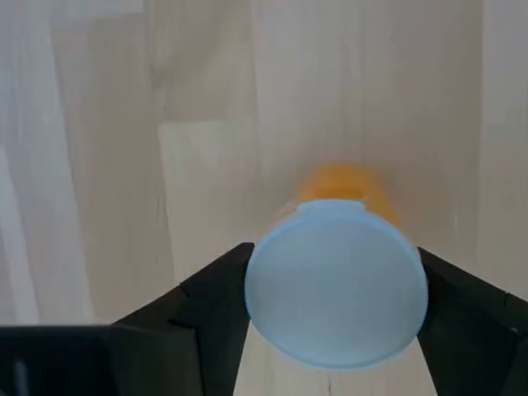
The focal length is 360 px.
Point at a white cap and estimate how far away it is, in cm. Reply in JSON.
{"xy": [337, 278], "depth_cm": 8.5}
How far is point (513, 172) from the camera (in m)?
0.146
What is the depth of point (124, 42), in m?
0.158
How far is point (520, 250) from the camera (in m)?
0.151
